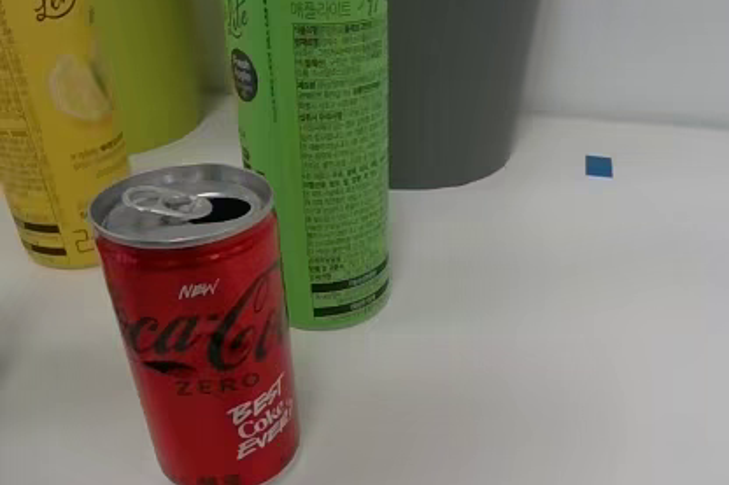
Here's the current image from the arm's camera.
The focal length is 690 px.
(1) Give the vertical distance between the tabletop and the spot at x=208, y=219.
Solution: Roughly 10 cm.
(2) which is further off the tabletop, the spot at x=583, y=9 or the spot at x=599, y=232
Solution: The spot at x=583, y=9.
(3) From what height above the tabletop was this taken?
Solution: Roughly 19 cm.
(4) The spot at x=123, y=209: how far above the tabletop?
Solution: Roughly 10 cm.
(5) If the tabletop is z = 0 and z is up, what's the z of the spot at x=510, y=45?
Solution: Roughly 9 cm.
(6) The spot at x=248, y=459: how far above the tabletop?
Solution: Roughly 2 cm.
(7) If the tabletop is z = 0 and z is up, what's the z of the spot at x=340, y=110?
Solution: Roughly 10 cm.
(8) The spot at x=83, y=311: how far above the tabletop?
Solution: Roughly 0 cm.
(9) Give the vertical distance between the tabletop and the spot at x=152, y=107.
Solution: Roughly 3 cm.
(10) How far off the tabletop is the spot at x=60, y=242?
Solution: Roughly 2 cm.
